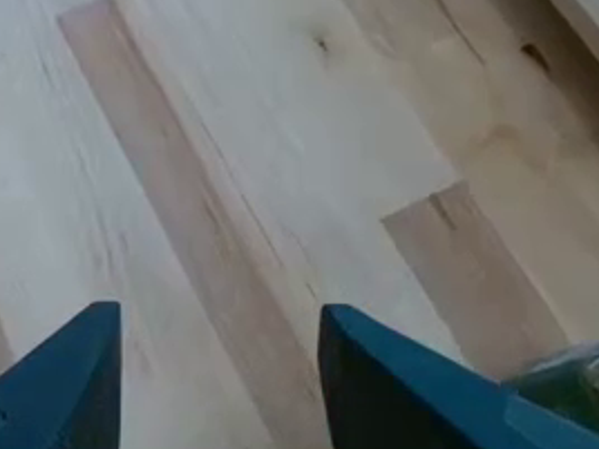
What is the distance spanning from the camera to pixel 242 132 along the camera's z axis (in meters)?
0.33

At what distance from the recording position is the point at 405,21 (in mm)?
371

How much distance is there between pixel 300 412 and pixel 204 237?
8.2cm

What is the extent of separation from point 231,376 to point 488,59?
7.82 inches

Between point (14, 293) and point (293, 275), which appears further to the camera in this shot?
point (293, 275)

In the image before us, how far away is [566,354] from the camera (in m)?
0.28

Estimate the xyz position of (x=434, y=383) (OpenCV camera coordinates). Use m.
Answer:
(0.014, 0.017, 0.082)

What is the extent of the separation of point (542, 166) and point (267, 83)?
0.426 feet

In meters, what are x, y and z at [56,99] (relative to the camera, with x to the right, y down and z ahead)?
(-0.112, -0.058, 0.320)

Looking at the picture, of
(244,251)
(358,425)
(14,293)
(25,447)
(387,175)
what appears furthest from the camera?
(387,175)

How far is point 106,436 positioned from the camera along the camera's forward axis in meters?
0.09

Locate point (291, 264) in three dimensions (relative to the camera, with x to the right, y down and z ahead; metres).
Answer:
(-0.005, 0.017, 0.315)

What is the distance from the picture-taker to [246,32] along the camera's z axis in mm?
352

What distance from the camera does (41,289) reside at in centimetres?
29.0

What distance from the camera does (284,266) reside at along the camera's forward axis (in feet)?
1.03

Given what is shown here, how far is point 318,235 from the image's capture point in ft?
1.06

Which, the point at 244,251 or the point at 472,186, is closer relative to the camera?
the point at 244,251

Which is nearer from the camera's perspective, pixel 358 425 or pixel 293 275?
pixel 358 425

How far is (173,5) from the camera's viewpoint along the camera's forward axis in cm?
35.0

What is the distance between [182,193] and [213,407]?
0.09 metres

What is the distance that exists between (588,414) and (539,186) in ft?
0.43

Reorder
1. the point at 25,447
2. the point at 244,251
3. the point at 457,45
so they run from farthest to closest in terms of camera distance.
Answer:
the point at 457,45
the point at 244,251
the point at 25,447

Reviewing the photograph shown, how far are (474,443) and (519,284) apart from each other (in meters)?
0.27
